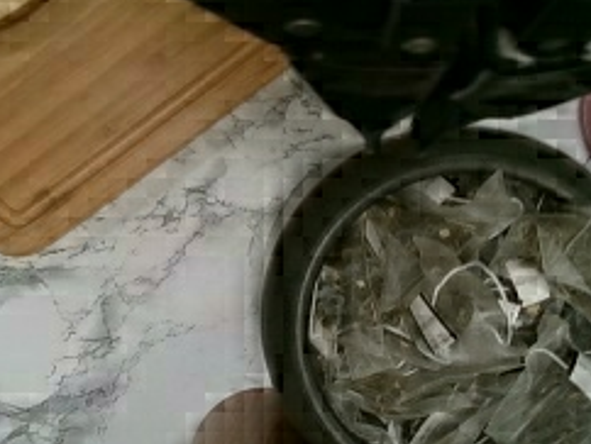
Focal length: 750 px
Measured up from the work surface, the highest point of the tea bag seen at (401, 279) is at 16.3 cm.
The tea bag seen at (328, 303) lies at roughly 30.6 cm from the camera.
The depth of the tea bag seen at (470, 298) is 25.3 cm.
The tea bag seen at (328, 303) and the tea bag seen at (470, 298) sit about 6.8 cm from each other.
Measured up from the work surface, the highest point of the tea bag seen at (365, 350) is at 14.1 cm.
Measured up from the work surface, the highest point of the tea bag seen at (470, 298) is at 18.9 cm.
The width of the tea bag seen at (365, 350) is 2.4 cm.
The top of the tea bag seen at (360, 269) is 14.2 cm above the work surface.
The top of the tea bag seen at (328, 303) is 13.7 cm above the work surface.
